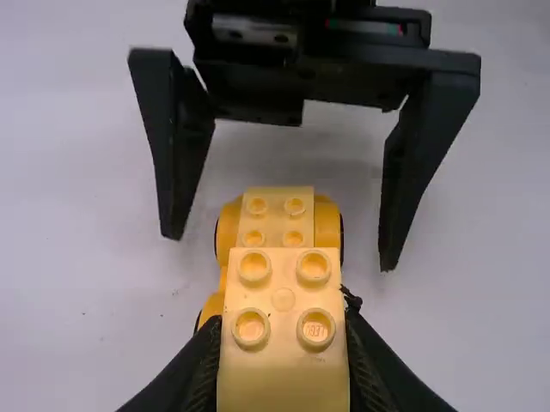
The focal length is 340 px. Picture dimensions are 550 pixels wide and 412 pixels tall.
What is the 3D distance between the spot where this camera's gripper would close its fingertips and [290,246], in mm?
41

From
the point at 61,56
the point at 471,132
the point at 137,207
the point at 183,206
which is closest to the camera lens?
the point at 183,206

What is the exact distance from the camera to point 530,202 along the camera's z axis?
189 mm

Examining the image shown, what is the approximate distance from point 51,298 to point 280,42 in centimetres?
16.6

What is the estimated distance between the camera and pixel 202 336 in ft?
0.253

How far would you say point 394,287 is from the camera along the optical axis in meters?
0.164

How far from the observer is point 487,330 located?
150 millimetres

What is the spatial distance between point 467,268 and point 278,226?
10.2 cm

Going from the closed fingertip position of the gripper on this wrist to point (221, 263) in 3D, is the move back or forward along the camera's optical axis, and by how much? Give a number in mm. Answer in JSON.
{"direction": "forward", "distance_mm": 55}

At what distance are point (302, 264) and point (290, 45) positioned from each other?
9.3 centimetres

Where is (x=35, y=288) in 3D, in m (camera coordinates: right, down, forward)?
(-0.128, 0.041, 0.173)

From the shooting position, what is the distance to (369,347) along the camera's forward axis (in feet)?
0.232

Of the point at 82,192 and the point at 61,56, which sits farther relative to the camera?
the point at 61,56

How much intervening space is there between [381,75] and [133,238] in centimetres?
15.1

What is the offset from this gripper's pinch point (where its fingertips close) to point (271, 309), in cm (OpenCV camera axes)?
(-0.3, -0.9, -0.9)

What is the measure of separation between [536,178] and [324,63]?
156 millimetres

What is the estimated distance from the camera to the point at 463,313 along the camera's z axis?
0.507ft

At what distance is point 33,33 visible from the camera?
0.337 metres

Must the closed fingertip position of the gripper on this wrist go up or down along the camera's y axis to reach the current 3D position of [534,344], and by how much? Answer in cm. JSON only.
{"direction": "down", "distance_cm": 2.5}

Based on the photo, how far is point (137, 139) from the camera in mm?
236

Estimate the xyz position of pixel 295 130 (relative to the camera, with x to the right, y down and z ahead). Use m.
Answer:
(0.009, -0.055, 0.232)

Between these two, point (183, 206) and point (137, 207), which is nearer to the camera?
point (183, 206)

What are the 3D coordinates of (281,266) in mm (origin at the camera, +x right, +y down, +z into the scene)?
(0, 16, 93)

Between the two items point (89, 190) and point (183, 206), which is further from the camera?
point (89, 190)

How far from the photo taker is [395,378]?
5.9cm

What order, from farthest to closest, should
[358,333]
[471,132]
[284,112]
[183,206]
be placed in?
1. [471,132]
2. [284,112]
3. [183,206]
4. [358,333]

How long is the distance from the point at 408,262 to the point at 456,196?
5.5cm
